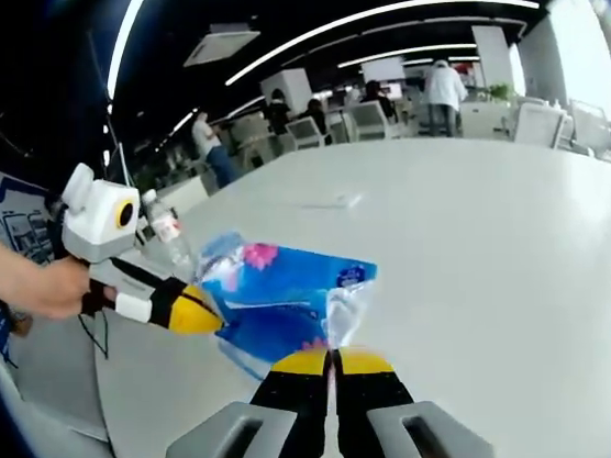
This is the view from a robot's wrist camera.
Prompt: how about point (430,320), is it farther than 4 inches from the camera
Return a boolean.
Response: True

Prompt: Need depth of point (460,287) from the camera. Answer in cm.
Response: Its depth is about 19.8 centimeters.

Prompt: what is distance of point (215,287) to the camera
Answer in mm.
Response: Looks like 184 millimeters.

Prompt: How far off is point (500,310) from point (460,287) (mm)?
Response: The distance is about 53 millimeters.

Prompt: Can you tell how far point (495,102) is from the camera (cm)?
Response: 185.0 centimeters or so.

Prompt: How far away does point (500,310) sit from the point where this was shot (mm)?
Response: It's about 154 millimeters away.

